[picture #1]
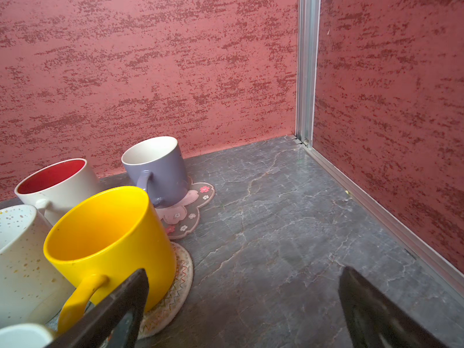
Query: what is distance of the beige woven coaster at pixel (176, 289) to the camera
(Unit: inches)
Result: 8.6 inches.
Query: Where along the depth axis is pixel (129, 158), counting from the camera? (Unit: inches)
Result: 12.6 inches.
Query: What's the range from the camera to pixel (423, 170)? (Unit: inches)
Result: 9.6 inches.
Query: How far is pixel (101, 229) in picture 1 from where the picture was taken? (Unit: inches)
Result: 8.3 inches.
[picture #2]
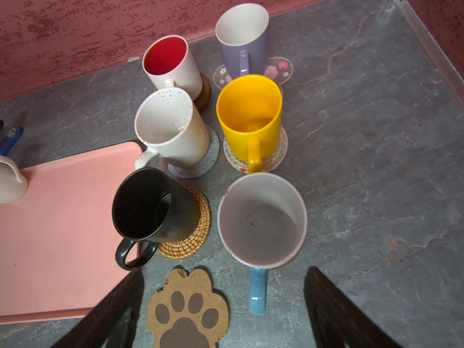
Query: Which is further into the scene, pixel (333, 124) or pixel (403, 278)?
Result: Pixel (333, 124).
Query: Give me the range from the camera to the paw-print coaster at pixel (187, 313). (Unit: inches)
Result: 10.5 inches.
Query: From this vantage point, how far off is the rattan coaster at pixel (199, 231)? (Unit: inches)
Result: 11.9 inches.
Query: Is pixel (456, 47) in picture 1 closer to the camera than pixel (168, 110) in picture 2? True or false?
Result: True.
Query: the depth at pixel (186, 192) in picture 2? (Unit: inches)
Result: 11.1 inches.
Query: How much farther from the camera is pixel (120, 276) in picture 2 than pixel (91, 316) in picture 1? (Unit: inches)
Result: 9.2 inches.
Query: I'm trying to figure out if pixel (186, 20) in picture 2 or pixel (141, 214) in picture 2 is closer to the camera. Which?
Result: Pixel (141, 214) in picture 2.
